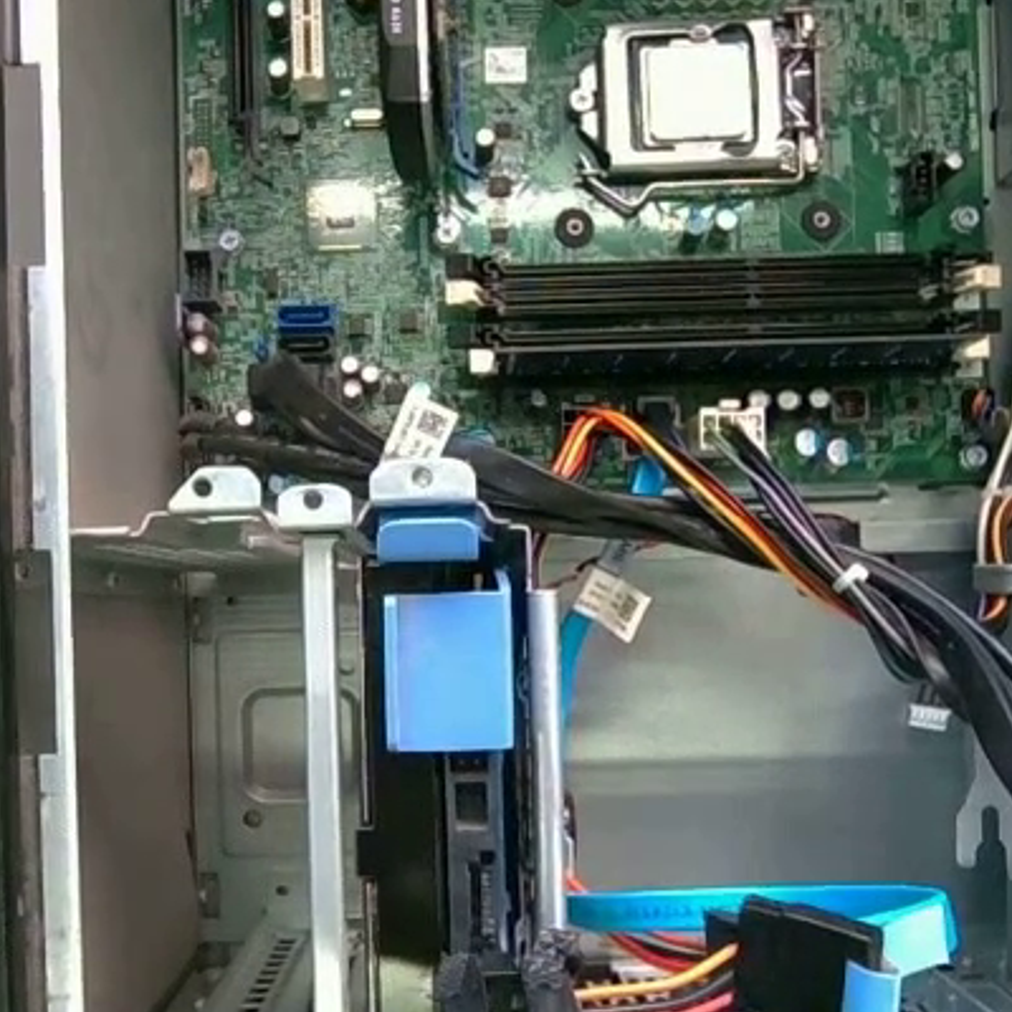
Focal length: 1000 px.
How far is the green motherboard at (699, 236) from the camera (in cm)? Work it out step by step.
True size ~ 24.4 cm
Opposite edges: (185, 236), (985, 236)
Size in the image = 985 - 185 = 800 px
Depth = focal length * true size / size in the image = 1000 * 24.4 / 800 = 30.5 cm
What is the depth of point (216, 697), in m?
0.32
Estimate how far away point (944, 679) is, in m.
0.24
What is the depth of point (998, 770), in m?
0.21
